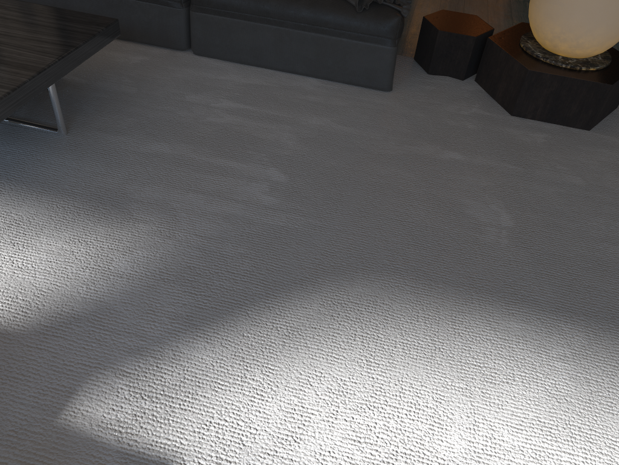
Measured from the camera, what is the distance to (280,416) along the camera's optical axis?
130cm

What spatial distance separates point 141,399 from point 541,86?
2110 millimetres

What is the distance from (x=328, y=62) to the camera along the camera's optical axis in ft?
8.44

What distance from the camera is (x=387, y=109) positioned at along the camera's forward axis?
8.11ft

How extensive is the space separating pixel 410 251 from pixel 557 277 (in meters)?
0.48

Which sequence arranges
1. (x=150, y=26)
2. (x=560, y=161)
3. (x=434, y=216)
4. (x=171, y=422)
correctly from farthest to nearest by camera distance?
(x=150, y=26)
(x=560, y=161)
(x=434, y=216)
(x=171, y=422)

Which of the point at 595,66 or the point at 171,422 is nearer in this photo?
the point at 171,422

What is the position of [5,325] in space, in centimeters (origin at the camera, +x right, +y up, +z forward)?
(-81, -25, 142)

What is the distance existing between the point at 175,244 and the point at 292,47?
51.9 inches

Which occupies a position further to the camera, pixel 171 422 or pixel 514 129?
pixel 514 129

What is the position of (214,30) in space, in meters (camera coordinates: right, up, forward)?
(-0.46, 0.98, 2.61)

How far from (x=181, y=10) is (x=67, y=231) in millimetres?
1414

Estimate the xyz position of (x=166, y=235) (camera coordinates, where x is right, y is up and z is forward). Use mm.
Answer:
(-461, -9, 1730)

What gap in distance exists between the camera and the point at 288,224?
5.98 feet

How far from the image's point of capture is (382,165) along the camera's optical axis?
83.9 inches

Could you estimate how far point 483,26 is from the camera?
2.73 m

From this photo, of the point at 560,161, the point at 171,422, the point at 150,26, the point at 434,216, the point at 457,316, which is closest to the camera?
the point at 171,422

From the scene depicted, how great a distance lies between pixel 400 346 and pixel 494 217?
726 mm

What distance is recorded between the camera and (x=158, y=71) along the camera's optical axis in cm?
257

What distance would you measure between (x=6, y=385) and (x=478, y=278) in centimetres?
135

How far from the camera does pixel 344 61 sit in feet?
8.37

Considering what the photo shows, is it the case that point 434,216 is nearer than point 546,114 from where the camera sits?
Yes

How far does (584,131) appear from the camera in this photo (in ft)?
8.13
